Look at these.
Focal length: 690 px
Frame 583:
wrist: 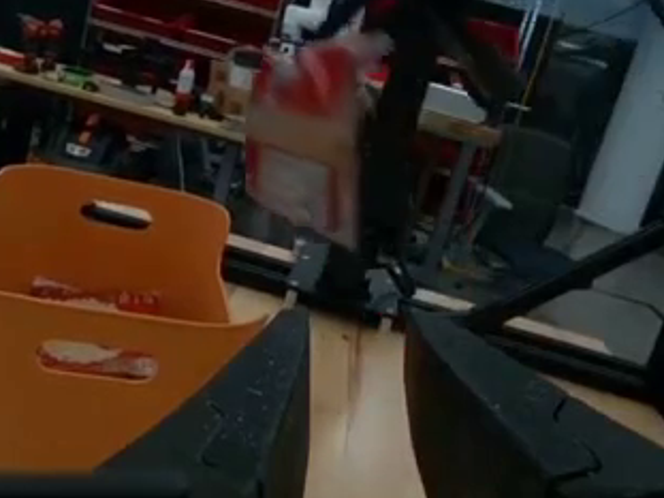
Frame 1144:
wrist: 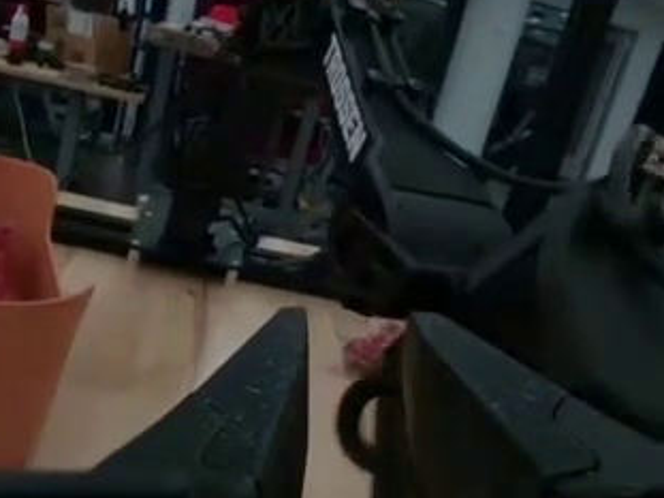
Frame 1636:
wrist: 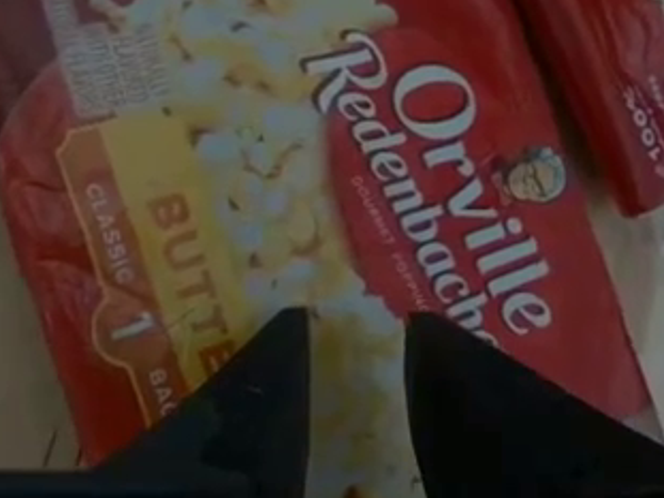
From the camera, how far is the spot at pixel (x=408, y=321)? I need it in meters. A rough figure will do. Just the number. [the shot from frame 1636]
0.1
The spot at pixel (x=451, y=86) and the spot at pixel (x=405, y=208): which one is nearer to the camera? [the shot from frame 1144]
spot at pixel (x=405, y=208)
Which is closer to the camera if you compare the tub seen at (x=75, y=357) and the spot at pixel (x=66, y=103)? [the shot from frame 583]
tub seen at (x=75, y=357)
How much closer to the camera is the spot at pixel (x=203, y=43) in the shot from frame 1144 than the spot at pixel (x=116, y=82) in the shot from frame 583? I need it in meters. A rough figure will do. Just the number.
0.8
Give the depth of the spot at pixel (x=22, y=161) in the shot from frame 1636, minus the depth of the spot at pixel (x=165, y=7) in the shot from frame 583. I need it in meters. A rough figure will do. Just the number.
-3.8
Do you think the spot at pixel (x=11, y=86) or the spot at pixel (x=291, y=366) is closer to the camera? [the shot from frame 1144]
spot at pixel (x=291, y=366)
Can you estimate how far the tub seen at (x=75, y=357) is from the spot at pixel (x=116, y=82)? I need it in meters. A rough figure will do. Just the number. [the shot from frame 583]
3.3
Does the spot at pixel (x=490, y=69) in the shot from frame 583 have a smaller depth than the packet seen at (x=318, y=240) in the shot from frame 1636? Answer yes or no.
no
